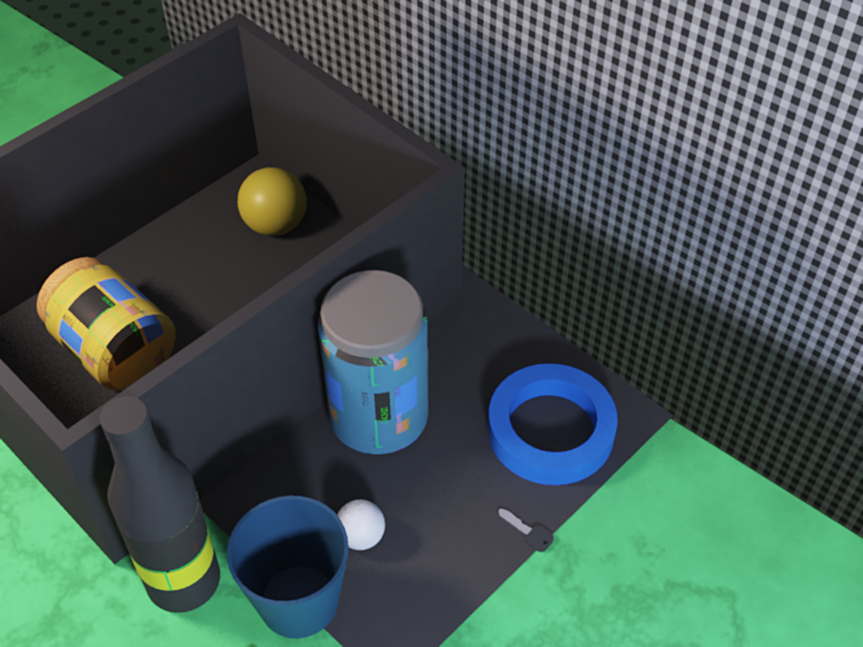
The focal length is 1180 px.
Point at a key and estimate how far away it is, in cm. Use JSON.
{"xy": [532, 534], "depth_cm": 96.2}
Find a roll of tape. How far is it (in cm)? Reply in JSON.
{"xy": [544, 461], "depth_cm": 98.2}
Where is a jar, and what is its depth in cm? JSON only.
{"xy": [105, 323], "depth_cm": 100.1}
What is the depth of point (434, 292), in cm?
108.1
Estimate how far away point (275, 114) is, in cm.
116.6
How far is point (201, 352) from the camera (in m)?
0.87
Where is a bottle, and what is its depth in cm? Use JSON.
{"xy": [158, 511], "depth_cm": 81.2}
